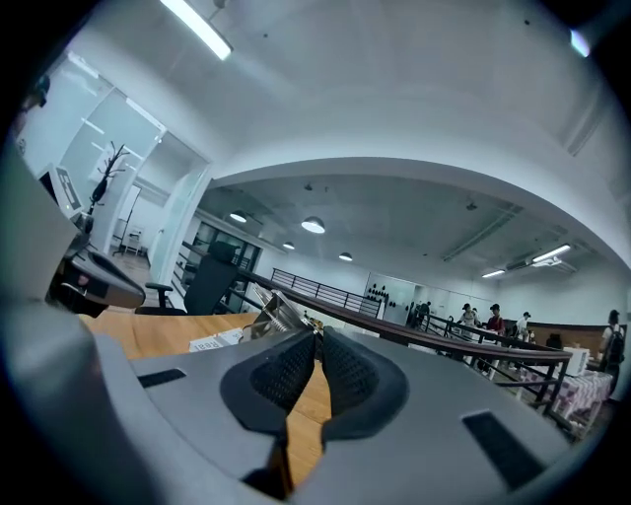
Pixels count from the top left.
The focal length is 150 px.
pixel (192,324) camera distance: 1.7 ft
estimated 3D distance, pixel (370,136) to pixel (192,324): 6.5 ft
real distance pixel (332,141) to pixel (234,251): 4.9 ft
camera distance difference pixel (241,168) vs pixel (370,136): 2.3 ft
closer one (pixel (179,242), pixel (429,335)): pixel (429,335)
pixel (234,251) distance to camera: 4.0 ft
